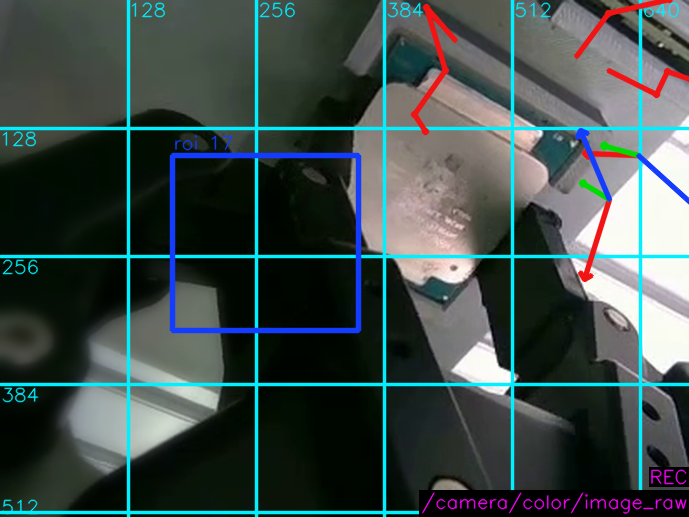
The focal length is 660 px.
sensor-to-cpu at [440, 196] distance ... 14.2 cm
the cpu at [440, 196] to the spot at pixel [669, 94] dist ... 5.0 cm
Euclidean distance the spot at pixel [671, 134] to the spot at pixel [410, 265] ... 7.2 cm
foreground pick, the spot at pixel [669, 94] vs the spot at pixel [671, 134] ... the spot at pixel [669, 94]
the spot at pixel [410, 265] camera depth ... 15.3 cm
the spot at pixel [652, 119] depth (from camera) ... 14.5 cm
